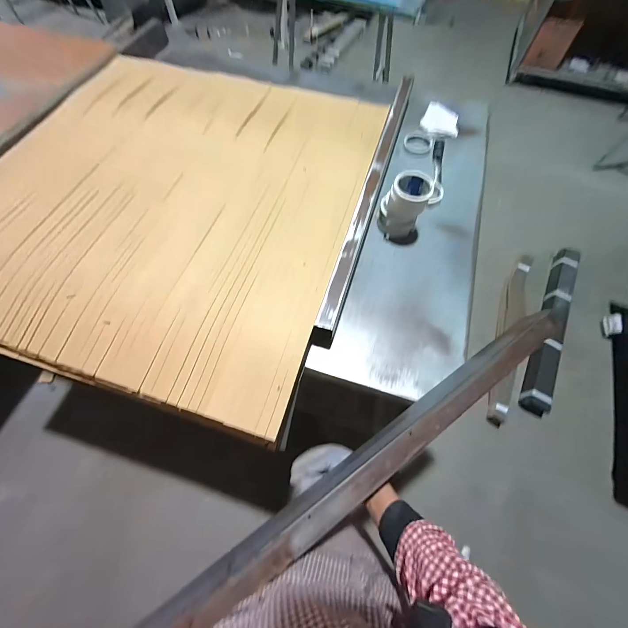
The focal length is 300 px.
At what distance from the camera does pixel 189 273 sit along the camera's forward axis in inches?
26.29

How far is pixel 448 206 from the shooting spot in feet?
2.783

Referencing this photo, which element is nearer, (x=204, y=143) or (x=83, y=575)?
(x=204, y=143)

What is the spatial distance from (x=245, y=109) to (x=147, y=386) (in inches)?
33.93

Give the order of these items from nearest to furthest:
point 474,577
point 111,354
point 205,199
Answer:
1. point 474,577
2. point 111,354
3. point 205,199

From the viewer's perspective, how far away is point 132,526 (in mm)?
1434

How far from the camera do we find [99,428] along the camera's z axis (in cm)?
142.2

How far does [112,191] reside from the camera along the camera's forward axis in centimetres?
79.2

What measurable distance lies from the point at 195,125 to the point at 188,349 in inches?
28.16

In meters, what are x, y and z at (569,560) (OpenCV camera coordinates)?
(0.957, 0.921, 1.112)

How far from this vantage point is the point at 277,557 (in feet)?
1.265

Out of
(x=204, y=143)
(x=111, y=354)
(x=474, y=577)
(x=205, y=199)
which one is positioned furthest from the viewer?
(x=204, y=143)

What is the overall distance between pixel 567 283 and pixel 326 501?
165.7 centimetres

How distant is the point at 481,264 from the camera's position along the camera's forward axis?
1.769 meters

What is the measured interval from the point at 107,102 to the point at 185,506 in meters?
1.841

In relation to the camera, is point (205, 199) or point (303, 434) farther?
point (303, 434)

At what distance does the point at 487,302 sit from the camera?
1.630 meters

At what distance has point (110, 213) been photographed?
0.760 metres

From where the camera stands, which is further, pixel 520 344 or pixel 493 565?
pixel 493 565

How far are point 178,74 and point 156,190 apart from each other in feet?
1.898

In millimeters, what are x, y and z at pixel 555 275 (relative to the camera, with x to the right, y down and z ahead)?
(1271, -201, 1564)

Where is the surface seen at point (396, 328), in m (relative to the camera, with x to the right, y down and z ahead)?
(0.190, 0.033, 0.680)

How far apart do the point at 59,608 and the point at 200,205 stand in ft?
5.478
